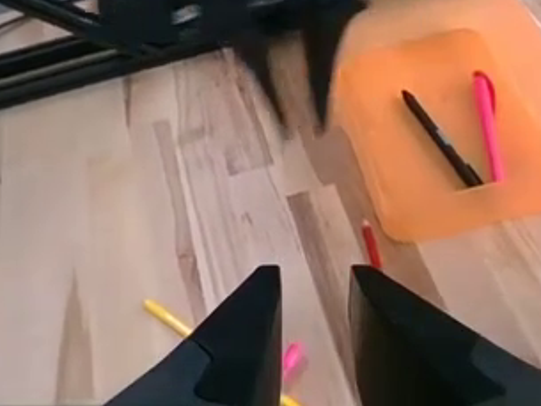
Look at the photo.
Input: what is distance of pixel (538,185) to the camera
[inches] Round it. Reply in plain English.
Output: The distance between the lens and pixel (538,185) is 18in.
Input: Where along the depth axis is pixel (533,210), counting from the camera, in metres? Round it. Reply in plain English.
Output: The estimated depth of pixel (533,210) from the camera is 0.47m.
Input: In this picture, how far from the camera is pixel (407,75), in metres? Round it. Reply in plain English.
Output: Looking through the camera, pixel (407,75) is about 0.59m away.
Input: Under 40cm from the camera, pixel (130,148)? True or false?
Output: false
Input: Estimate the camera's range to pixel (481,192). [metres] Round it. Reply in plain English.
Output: Pixel (481,192) appears at a camera distance of 0.44m.
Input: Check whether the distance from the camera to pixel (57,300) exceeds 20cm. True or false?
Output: true
